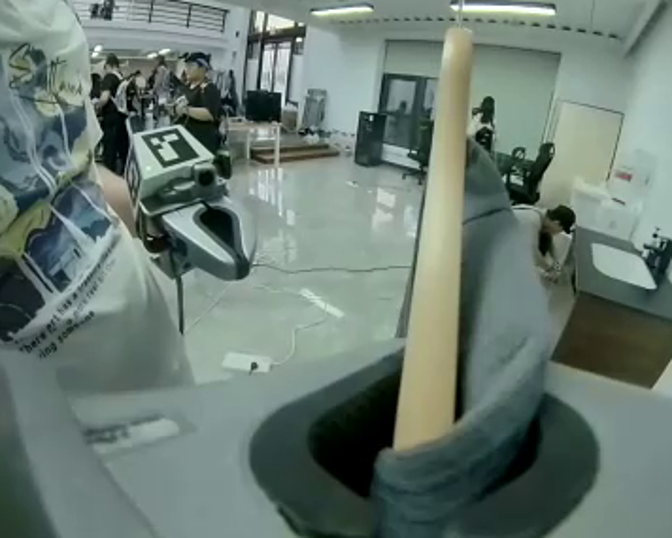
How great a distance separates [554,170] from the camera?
3022 mm

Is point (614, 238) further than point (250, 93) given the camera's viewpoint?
No

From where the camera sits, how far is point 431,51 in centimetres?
372.8

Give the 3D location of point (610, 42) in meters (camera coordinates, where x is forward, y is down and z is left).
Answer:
(1.839, -3.024, -3.612)

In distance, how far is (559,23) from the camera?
210.9cm

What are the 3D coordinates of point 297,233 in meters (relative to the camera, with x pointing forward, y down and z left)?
(2.752, -0.324, 0.364)

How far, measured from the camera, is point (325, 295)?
2.020m

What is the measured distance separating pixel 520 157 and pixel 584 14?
2164 mm

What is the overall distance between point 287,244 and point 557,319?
6.940 ft

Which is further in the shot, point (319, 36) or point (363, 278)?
point (319, 36)

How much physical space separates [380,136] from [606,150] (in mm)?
3925

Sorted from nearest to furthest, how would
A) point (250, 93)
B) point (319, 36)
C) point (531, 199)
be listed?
point (531, 199), point (250, 93), point (319, 36)

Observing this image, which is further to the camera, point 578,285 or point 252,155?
point 252,155

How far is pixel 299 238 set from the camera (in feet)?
8.740

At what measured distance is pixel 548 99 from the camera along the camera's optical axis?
2.824 meters

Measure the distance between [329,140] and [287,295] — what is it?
15.530 ft

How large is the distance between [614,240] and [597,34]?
3.761 metres

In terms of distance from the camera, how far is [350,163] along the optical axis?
5253 millimetres

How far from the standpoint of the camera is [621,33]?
1.581 m

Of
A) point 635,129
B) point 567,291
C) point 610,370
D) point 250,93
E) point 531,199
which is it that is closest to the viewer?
point 610,370

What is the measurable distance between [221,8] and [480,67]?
20.962ft

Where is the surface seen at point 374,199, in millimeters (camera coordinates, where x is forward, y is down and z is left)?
(3648, -897, -478)

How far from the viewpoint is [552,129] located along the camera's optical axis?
2863mm
